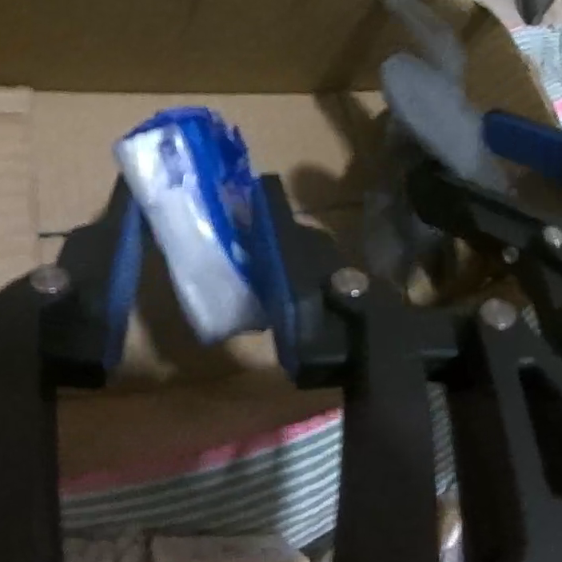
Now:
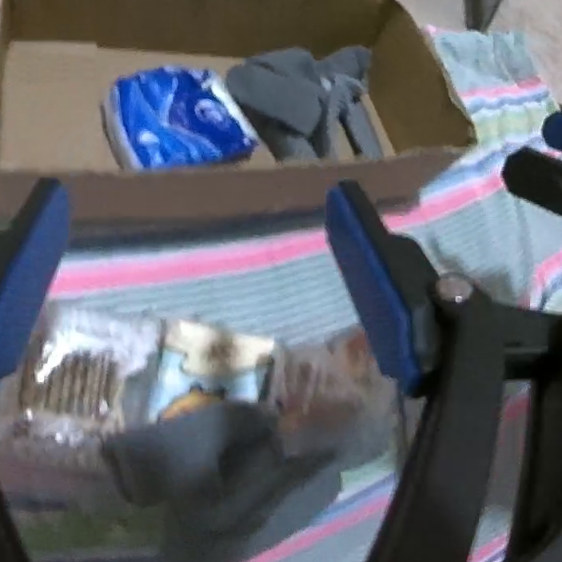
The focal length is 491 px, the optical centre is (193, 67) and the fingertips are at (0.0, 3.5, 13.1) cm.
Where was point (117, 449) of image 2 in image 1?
out of view
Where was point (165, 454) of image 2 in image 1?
out of view
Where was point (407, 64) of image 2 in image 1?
[492, 89]
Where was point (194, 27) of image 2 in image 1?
[193, 49]
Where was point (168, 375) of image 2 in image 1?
out of view
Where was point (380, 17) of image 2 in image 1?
[467, 30]
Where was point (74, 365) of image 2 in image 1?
out of view
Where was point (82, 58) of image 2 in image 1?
[5, 114]
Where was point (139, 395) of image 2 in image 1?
out of view
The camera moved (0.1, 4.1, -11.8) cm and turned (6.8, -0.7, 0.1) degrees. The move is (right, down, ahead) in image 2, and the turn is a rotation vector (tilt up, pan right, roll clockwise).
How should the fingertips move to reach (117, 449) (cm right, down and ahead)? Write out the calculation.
Match in image 1: out of view, so can't triangulate
Depth by eye ≈ 12.3 cm
Right of the camera ≈ -2.5 cm
Down from the camera ≈ 12.5 cm
From the fingertips = (right, down, depth) - fingertips = (-2.5, 12.5, 12.3) - (0.0, 3.5, 13.1) = (-2.5, 9.0, -0.8) cm
If I closed now, would that point be between the fingertips? no
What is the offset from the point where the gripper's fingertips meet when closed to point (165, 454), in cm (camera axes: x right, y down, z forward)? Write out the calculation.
Match in image 1: out of view, so can't triangulate
Depth by eye ≈ 12.6 cm
Right of the camera ≈ -0.9 cm
Down from the camera ≈ 12.9 cm
From the fingertips = (right, down, depth) - fingertips = (-0.9, 12.9, 12.6) - (0.0, 3.5, 13.1) = (-0.9, 9.4, -0.5) cm
If I closed now, would that point be between the fingertips? no
